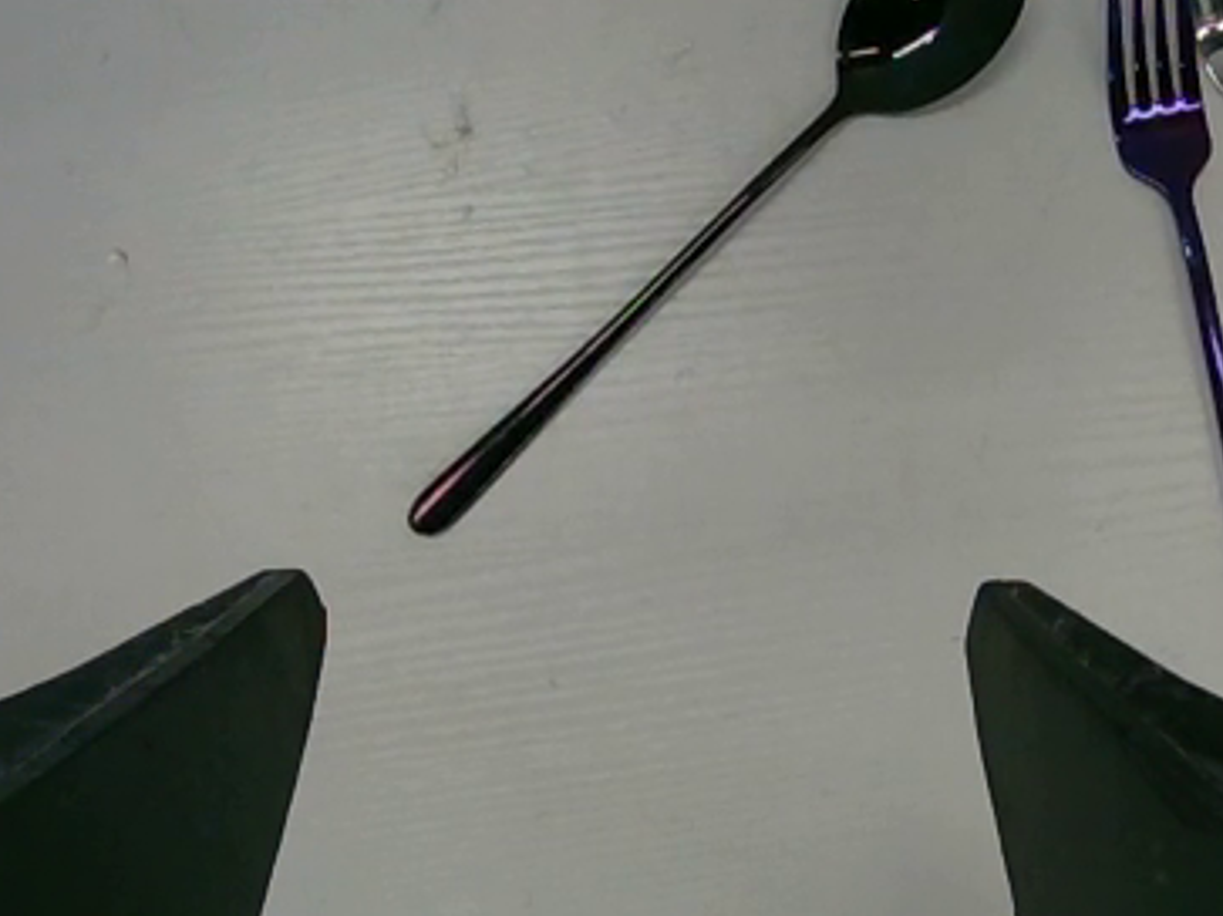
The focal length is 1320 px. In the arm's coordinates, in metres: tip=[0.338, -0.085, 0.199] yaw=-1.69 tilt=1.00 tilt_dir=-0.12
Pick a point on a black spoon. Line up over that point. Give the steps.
Black spoon: pixel (931, 15)
Going straight down, the gripper lands at: (676, 609)
Offset right in the picture ~ 0.062 m
Offset up in the picture ~ 0.144 m
Picture right, in the arm's axes = (cos(yaw), sin(yaw)) = (cos(-1.69), sin(-1.69)) = (-0.119, -0.993)
Picture up, in the arm's axes = (-sin(yaw), cos(yaw)) = (0.993, -0.119)
Move = offset right * picture right + offset up * picture up = 0.062 * (-0.119, -0.993) + 0.144 * (0.993, -0.119) = (0.136, -0.079) m
Target = tip + move = (0.338, -0.085) + (0.136, -0.079) = (0.474, -0.164) m
Distance to move = sqrt(0.136**2 + (-0.079)**2) = 0.157 m
Lined up already (within 0.02 m)? 0.157 >= 0.02, so no
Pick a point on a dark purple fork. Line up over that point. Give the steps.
Dark purple fork: pixel (1157, 106)
Going straight down, the gripper lands at: (676, 609)
Offset right in the picture ~ 0.121 m
Offset up in the picture ~ 0.126 m
Picture right, in the arm's axes = (cos(yaw), sin(yaw)) = (cos(-1.69), sin(-1.69)) = (-0.119, -0.993)
Picture up, in the arm's axes = (-sin(yaw), cos(yaw)) = (0.993, -0.119)
Move = offset right * picture right + offset up * picture up = 0.121 * (-0.119, -0.993) + 0.126 * (0.993, -0.119) = (0.111, -0.135) m
Target = tip + move = (0.338, -0.085) + (0.111, -0.135) = (0.449, -0.220) m
Distance to move = sqrt(0.111**2 + (-0.135)**2) = 0.175 m
Lined up already (within 0.02 m)? 0.175 >= 0.02, so no
